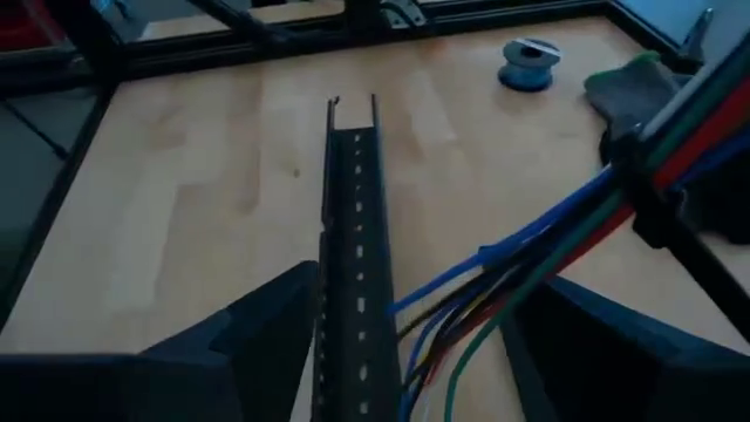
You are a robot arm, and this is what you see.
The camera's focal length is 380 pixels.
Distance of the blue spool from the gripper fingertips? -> 44.6 cm
